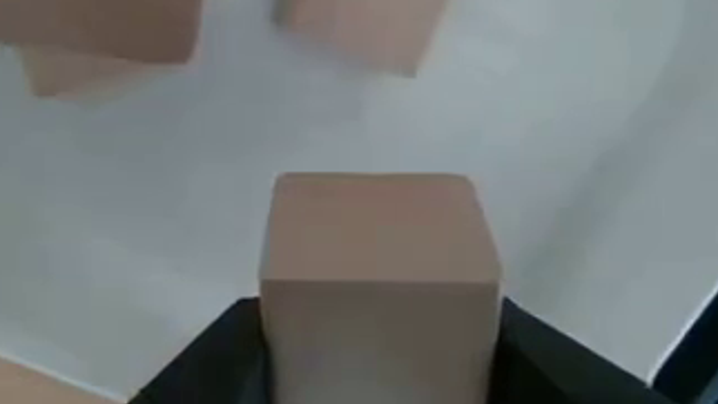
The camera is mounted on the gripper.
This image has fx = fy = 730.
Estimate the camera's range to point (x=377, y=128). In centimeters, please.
17.6

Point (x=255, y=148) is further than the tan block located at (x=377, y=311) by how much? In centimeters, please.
8.0

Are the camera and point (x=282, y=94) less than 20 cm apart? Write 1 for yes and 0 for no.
1

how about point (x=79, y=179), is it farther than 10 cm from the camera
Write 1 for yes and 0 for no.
1

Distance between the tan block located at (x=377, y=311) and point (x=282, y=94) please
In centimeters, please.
8.8

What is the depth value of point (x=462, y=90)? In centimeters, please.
17.9

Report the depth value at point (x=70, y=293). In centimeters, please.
16.5

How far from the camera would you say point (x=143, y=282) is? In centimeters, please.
16.9

